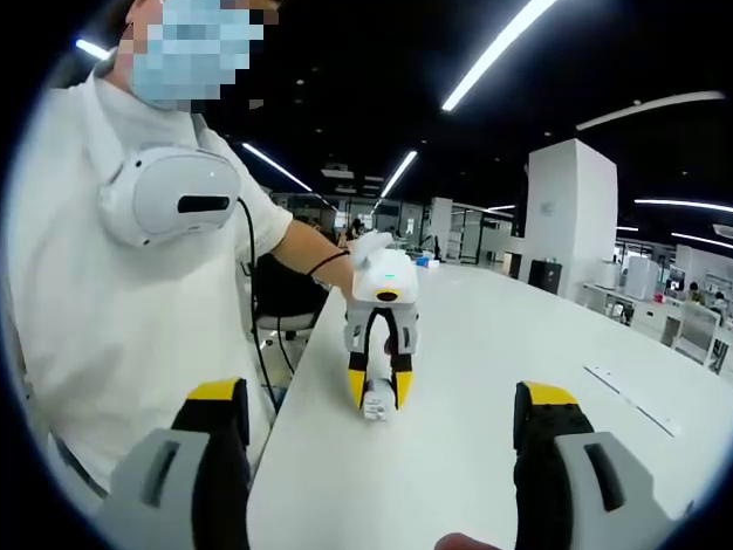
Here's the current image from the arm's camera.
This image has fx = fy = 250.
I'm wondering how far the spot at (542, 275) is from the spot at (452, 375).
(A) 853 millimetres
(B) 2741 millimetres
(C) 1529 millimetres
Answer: B
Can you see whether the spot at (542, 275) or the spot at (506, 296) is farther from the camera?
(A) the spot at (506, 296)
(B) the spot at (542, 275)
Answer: B
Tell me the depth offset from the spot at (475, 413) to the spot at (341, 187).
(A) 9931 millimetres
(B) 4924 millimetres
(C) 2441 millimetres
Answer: B
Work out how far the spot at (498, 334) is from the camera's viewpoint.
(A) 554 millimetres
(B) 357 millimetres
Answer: A
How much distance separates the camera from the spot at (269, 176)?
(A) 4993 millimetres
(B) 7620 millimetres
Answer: A
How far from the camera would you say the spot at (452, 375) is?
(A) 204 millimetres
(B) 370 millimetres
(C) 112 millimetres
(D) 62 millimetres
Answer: B
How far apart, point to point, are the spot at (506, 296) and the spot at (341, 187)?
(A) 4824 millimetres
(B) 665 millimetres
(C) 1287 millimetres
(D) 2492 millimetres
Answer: A
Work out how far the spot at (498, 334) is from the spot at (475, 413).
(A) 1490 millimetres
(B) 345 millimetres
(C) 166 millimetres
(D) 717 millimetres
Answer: B
